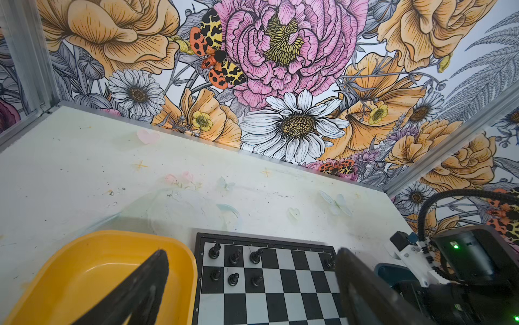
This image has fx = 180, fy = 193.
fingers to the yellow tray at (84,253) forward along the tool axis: 9.8 cm
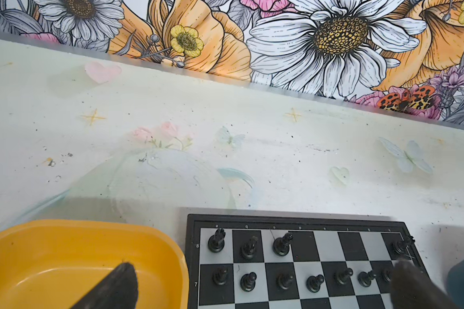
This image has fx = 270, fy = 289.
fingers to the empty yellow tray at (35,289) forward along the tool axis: 9.3 cm
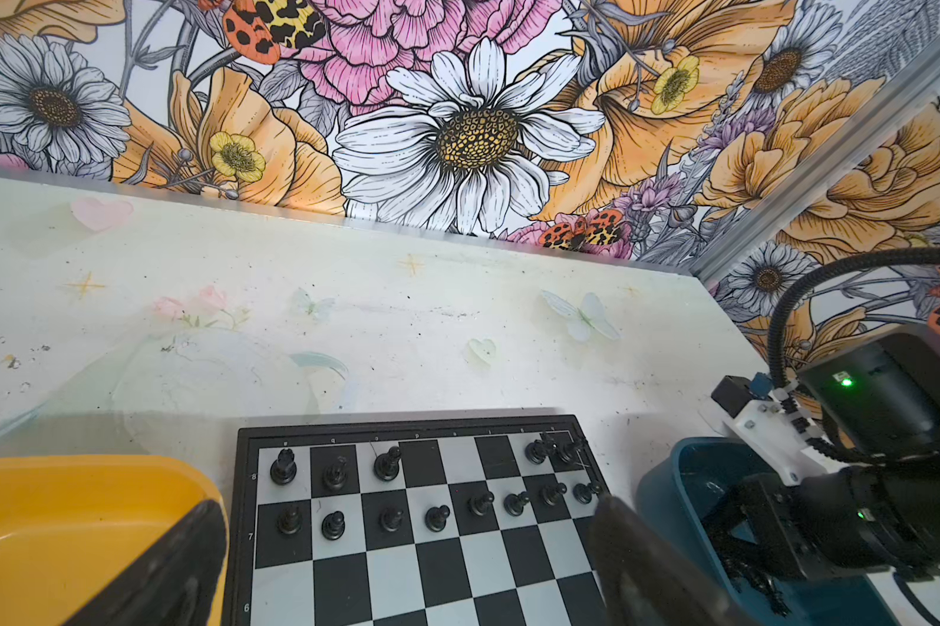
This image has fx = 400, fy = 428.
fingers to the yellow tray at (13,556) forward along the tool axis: 8.2 cm
